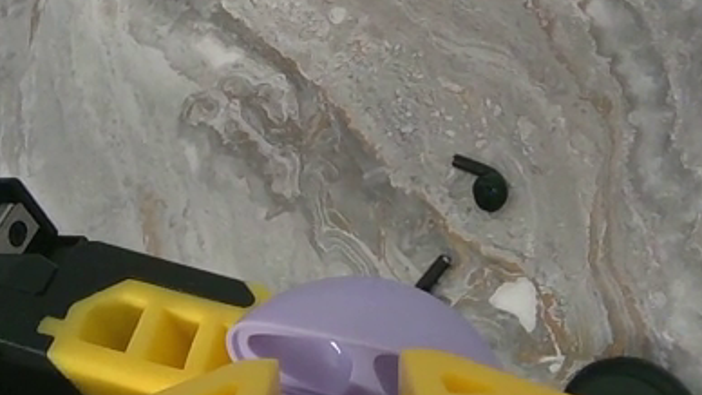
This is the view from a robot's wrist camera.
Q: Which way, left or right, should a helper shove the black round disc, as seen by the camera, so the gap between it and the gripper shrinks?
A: left
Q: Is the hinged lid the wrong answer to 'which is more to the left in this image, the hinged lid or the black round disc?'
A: no
